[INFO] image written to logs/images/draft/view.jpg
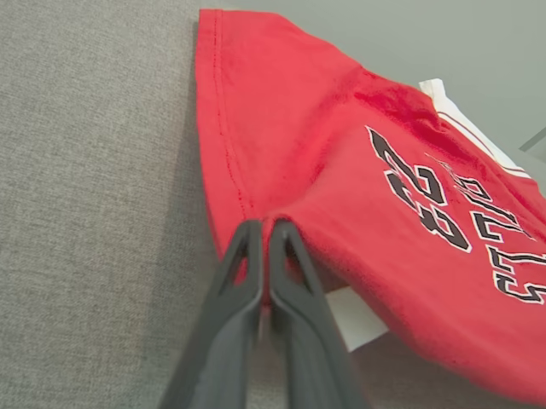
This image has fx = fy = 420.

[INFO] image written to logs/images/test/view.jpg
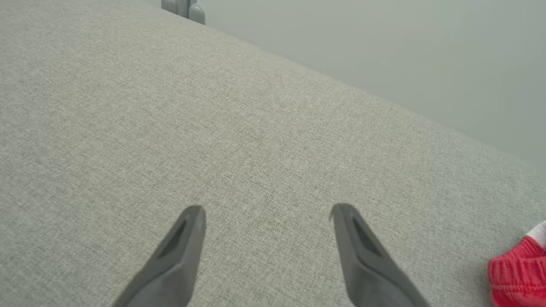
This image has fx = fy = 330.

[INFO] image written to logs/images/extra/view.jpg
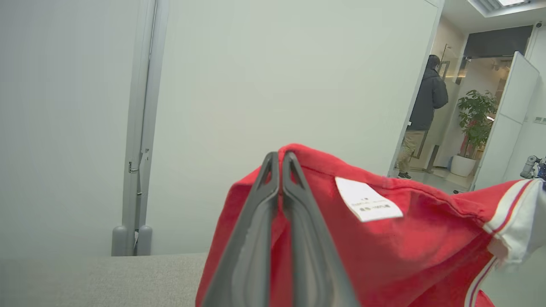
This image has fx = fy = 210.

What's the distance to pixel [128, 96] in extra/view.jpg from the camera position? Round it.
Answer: 54 centimeters
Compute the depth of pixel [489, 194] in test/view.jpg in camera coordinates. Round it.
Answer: 26 centimeters
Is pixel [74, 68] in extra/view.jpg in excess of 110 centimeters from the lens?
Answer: No
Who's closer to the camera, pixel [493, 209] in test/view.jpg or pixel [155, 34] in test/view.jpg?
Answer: Pixel [493, 209] in test/view.jpg
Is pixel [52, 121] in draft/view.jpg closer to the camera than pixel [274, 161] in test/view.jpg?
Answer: Yes
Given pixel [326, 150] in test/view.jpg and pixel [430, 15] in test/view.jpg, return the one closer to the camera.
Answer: Pixel [326, 150] in test/view.jpg
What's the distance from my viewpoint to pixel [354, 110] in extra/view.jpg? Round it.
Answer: 78 centimeters
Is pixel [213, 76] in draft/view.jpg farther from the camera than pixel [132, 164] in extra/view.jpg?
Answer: No
